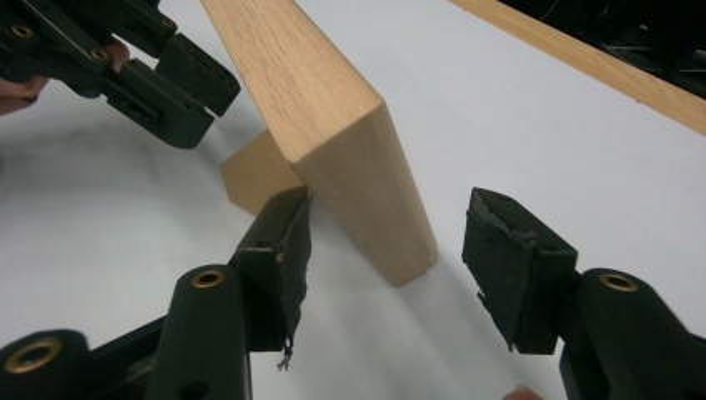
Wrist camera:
| camera-to-point (278, 220) distance | 0.081 m. |
| distance to point (375, 339) minus distance to point (332, 167) | 0.075 m. |
| point (673, 20) depth | 1.358 m. |
| direct distance point (375, 339)–point (403, 244) | 0.052 m. |
| point (500, 40) distance from viewpoint | 0.360 m. |
| sensor-to-point (403, 244) distance | 0.151 m. |
| depth at point (698, 120) | 0.320 m. |
| point-to-point distance point (332, 167)–point (500, 40) | 0.341 m. |
